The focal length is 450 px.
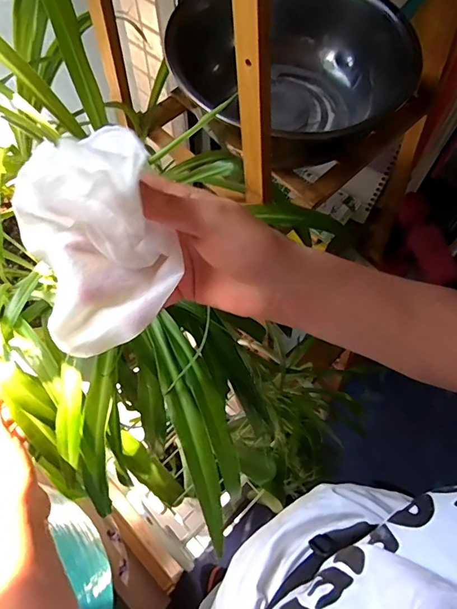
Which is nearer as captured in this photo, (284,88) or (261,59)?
(261,59)

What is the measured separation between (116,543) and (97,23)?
728 millimetres

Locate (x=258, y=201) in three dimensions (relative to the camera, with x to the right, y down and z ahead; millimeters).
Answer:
(26, -90, 394)

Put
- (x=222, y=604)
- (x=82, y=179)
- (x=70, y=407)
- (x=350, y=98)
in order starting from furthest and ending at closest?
(x=350, y=98) > (x=222, y=604) > (x=70, y=407) > (x=82, y=179)

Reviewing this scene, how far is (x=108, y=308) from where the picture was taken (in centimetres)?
28.3

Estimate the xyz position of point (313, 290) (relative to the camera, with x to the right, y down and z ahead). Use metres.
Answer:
(0.053, -0.009, 0.280)

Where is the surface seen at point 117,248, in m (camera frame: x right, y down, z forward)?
(-0.067, -0.034, 0.270)

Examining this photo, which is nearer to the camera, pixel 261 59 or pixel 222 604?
pixel 261 59

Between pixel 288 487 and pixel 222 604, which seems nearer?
pixel 222 604

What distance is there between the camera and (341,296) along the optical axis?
287 mm

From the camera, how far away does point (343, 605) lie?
0.239 m

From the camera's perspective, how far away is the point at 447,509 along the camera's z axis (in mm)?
264

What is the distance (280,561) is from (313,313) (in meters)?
0.228

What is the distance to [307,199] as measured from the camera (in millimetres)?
466

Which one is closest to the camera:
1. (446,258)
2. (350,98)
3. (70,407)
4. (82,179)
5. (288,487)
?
(82,179)

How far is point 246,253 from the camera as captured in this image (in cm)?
26.2

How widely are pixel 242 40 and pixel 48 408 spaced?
316mm

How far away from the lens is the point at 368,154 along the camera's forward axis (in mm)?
503

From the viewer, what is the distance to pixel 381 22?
1.538ft

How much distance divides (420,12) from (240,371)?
498mm

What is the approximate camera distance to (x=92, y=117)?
0.403 meters

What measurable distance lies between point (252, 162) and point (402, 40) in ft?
0.780

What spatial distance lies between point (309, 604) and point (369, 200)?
0.588 m
